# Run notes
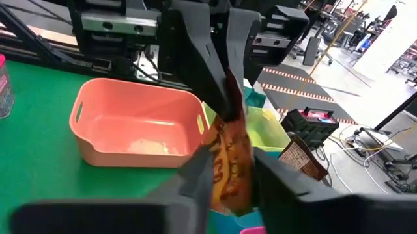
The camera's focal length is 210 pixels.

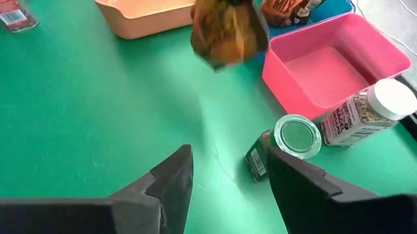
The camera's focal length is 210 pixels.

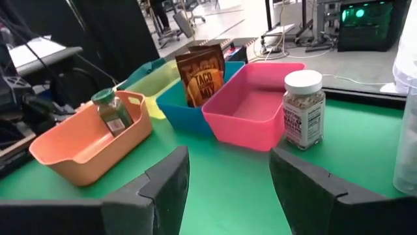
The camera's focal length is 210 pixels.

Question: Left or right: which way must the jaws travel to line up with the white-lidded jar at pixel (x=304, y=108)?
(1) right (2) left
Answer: 1

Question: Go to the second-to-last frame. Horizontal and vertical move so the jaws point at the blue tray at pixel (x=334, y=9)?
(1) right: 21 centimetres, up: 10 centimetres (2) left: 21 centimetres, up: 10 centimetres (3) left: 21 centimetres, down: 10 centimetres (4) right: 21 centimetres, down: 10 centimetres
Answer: 1

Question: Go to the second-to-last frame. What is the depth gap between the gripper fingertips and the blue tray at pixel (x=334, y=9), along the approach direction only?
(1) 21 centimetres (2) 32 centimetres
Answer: 2

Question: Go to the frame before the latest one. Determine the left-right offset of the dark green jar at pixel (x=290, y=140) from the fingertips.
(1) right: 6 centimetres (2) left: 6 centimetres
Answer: 1

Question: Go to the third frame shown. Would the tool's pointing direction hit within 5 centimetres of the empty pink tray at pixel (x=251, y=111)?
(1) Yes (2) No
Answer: 2

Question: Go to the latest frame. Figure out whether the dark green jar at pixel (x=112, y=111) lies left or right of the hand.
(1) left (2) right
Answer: 1

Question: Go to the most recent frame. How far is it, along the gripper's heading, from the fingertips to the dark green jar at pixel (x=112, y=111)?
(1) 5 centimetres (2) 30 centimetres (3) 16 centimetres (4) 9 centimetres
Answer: 2

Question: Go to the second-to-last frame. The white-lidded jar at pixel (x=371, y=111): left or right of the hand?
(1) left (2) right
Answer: 2

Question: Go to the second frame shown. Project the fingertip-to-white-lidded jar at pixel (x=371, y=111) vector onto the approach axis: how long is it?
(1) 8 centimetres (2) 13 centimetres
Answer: 2

